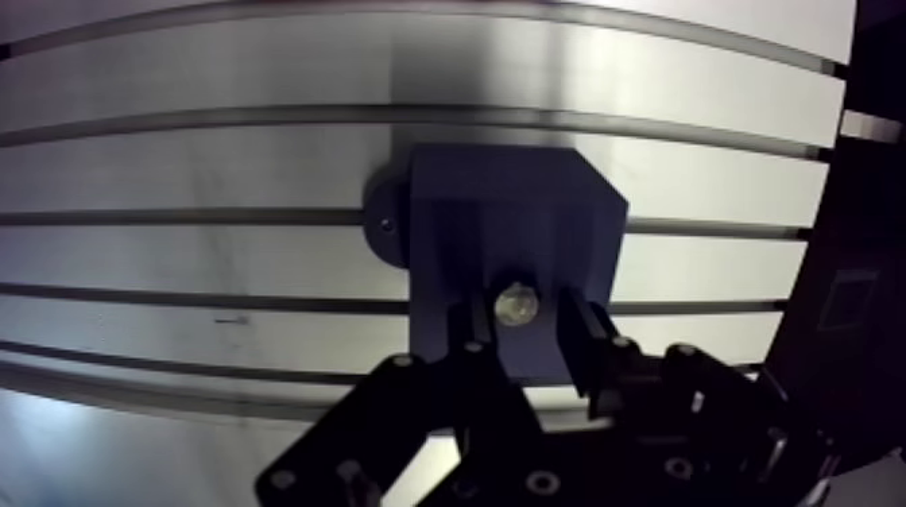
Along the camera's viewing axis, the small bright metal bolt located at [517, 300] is 7 inches out.
